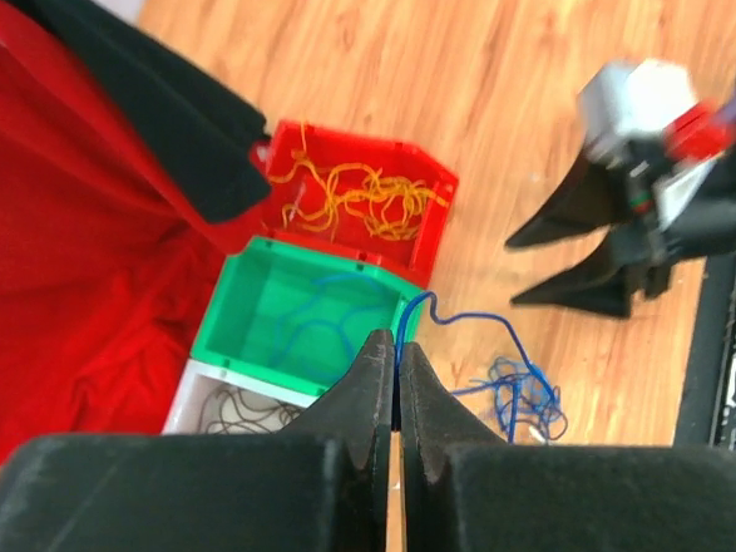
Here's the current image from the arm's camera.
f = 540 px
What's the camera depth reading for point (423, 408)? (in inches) Point (423, 408) is at a depth of 3.6 inches.
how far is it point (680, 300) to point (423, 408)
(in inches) The direct distance between point (680, 300) and point (423, 408) works out to 19.5 inches.
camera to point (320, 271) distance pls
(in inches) The range from the camera to point (320, 271) is 20.1 inches.
